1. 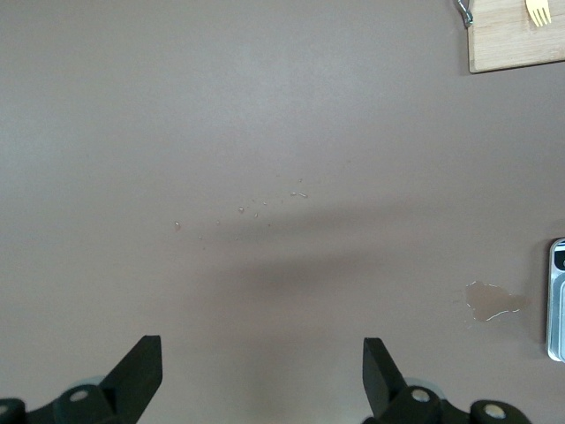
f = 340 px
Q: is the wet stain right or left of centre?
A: right
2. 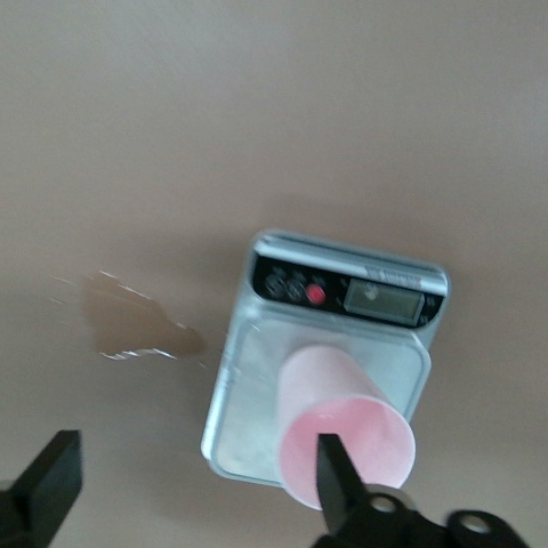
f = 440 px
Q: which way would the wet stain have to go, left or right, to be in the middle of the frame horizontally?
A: right
